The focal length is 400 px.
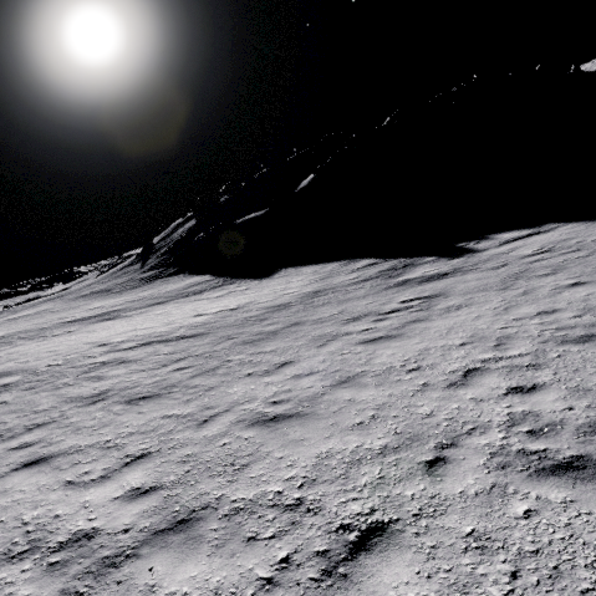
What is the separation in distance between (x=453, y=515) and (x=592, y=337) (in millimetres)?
5489

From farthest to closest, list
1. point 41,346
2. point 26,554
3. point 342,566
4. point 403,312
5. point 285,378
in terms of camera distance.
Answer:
point 41,346
point 403,312
point 285,378
point 26,554
point 342,566

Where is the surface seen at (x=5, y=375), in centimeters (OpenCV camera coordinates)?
(-1159, 307, 1490)

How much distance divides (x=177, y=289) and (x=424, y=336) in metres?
28.7

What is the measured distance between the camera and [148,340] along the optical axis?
52.7 ft

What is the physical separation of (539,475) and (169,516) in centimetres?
421

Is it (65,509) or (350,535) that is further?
(65,509)

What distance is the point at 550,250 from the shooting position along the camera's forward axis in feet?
51.0

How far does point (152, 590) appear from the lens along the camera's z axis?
3.74m

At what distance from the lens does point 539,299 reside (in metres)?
10.7

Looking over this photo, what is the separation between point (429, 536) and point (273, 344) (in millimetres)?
8181

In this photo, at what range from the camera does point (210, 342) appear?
1347cm

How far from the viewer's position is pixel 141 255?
7082 centimetres

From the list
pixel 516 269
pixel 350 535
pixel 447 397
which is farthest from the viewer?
pixel 516 269

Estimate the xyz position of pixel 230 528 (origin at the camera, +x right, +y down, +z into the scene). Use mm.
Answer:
(-767, 2583, 4408)

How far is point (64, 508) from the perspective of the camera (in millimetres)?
5356

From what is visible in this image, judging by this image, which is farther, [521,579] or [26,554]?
[26,554]

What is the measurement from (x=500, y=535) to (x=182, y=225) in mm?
76203

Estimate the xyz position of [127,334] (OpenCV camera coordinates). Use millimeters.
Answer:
(-8199, 1745, 18467)

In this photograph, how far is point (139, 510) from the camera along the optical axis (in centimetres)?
500

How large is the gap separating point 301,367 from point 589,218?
638 inches

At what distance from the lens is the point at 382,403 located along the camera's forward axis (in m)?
6.70

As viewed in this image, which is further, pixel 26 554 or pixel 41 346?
pixel 41 346
